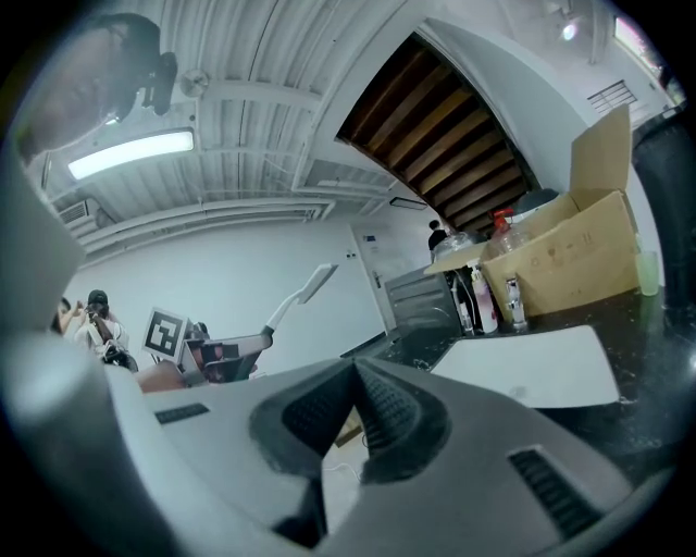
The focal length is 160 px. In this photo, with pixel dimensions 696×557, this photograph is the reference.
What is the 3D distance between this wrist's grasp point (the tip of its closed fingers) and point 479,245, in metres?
1.054

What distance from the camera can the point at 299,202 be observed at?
6.678 feet

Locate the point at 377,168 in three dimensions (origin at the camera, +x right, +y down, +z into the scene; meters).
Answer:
(0.349, -1.495, 2.005)

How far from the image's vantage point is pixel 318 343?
2.156 metres

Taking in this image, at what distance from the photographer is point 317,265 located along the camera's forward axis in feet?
8.062

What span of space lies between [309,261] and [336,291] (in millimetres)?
610

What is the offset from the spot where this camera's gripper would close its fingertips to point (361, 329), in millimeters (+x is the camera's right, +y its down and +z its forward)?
(152, 784, 2435)

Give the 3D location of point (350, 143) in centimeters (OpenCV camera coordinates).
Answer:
(-2.0, -144.6, 148.8)

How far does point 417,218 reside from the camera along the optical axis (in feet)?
13.555

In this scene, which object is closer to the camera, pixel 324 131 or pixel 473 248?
pixel 473 248

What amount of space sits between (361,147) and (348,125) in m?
0.286

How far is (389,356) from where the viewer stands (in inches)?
23.87

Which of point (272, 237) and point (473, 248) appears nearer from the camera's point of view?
point (473, 248)

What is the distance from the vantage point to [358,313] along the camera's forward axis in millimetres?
2583

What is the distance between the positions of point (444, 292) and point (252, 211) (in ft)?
7.249

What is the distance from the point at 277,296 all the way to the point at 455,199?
9.190 ft

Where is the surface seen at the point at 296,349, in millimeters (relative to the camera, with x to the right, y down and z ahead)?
(-738, 962, 1991)

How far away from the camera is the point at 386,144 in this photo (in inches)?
58.49

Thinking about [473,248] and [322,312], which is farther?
[322,312]

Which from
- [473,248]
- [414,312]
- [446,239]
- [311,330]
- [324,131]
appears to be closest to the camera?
[473,248]

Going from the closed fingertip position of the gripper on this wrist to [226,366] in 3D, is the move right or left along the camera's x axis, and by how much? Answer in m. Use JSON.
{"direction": "left", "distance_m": 0.175}

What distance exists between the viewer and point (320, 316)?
7.466 feet

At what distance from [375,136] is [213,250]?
7.971 feet

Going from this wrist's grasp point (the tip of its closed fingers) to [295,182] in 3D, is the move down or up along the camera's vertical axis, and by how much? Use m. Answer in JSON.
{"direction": "up", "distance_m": 1.146}

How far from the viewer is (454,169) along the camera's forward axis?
150.7 centimetres

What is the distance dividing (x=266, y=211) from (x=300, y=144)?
932mm

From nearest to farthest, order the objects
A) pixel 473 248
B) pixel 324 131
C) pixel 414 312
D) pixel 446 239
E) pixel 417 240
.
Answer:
pixel 473 248 < pixel 414 312 < pixel 324 131 < pixel 446 239 < pixel 417 240
